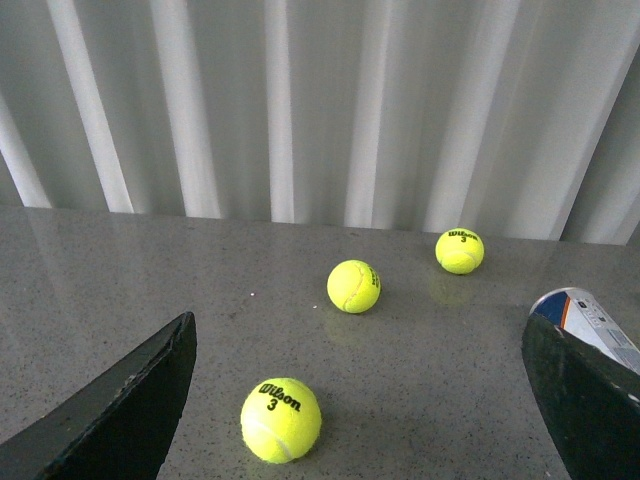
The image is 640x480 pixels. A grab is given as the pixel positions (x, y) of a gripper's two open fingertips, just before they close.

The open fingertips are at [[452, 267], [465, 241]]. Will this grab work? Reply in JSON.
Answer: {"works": true}

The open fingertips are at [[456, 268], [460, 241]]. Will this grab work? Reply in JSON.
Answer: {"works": true}

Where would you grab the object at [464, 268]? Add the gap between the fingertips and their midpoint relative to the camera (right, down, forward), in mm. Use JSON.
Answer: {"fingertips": [[430, 242], [487, 265]], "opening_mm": 90, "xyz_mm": [207, 11, 598]}

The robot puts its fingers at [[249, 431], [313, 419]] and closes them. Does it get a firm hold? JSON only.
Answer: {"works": false, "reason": "too_narrow"}

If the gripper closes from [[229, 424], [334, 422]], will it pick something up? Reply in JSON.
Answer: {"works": true}

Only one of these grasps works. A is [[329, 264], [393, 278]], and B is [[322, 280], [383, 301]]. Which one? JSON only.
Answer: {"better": "B", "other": "misses"}

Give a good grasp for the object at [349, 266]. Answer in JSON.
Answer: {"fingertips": [[320, 284], [386, 295]]}

